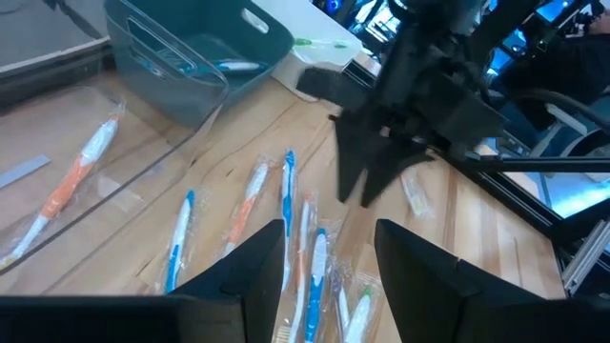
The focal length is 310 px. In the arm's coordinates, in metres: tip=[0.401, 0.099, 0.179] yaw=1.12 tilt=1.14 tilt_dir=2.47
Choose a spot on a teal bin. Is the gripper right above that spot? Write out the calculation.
Teal bin: at (206, 43)
Going straight down, the gripper lands: below the image
Gap right in the image ≈ -0.096 m
Gap up in the image ≈ 0.388 m
Image right, in the arm's axes = (cos(yaw), sin(yaw)) = (cos(1.12), sin(1.12)) = (0.436, 0.900)
Image up, in the arm's axes = (-sin(yaw), cos(yaw)) = (-0.900, 0.436)
Move = gap right × image right + gap up × image up = -0.096 × (0.436, 0.900) + 0.388 × (-0.900, 0.436) = (-0.391, 0.083) m
Goal = tip + move = (0.401, 0.099) + (-0.391, 0.083) = (0.010, 0.182) m
Distance to move = √((-0.391)² + 0.083²) = 0.400 m
Lined up (within 0.02 m)? 0.400 ≥ 0.02, so no
